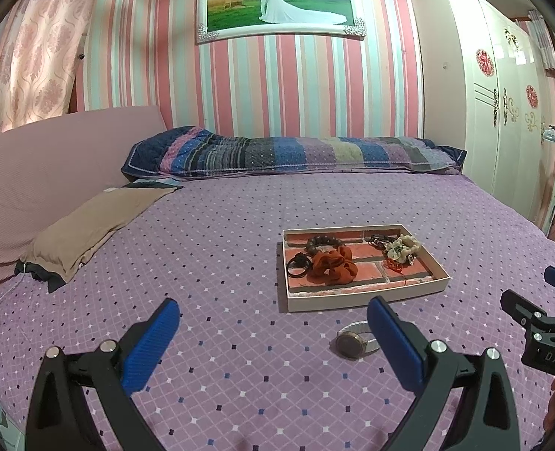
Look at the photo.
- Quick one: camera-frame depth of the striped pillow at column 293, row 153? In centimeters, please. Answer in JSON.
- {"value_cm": 118.9}
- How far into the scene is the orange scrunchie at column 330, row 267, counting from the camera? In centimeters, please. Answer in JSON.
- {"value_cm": 42.1}
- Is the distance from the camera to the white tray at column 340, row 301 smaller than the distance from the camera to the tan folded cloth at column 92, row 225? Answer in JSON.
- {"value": true}
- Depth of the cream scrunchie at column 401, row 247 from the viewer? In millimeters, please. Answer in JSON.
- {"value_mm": 471}
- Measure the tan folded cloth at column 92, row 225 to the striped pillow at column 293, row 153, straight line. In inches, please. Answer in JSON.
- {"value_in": 39.9}
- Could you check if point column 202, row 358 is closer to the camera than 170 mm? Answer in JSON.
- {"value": false}
